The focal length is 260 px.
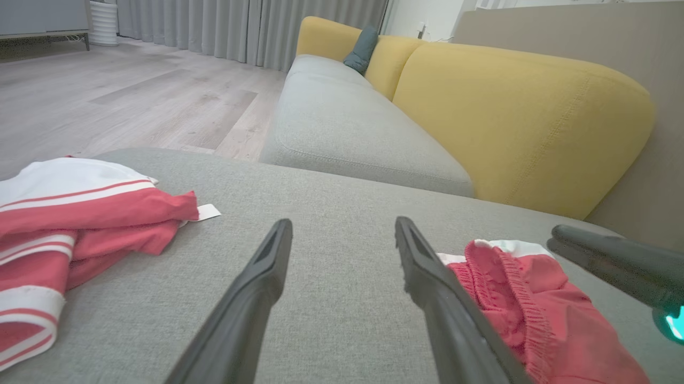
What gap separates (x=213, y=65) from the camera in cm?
271.7

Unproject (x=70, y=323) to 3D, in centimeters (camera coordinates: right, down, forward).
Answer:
(-17.8, 7.9, 16.1)

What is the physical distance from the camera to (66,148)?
0.922 meters

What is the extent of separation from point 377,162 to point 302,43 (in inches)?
95.48

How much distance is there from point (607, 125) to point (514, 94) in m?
0.217

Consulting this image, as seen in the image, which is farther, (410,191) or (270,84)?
(270,84)

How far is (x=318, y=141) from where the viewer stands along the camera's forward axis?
61.5 centimetres

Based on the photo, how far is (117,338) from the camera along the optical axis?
16.1cm

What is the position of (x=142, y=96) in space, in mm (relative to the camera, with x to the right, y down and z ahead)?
(-1193, -644, 1520)

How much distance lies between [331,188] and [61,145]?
1190 millimetres

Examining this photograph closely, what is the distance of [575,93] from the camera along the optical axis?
0.549 metres

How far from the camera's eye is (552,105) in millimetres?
577

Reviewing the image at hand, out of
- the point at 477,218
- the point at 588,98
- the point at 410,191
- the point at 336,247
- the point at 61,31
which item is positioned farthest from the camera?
the point at 61,31

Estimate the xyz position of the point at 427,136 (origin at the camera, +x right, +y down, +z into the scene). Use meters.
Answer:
(0.290, -0.229, 0.886)

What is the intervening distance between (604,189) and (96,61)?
3036 mm

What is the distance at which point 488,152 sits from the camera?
73.2 centimetres

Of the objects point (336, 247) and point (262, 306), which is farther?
point (336, 247)

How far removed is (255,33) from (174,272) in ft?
12.215

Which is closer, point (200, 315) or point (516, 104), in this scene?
point (200, 315)

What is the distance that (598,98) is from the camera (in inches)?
20.99

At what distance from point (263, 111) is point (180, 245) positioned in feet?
5.880

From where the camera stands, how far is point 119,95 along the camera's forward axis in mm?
1456

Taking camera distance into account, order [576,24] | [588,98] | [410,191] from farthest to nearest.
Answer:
1. [576,24]
2. [588,98]
3. [410,191]
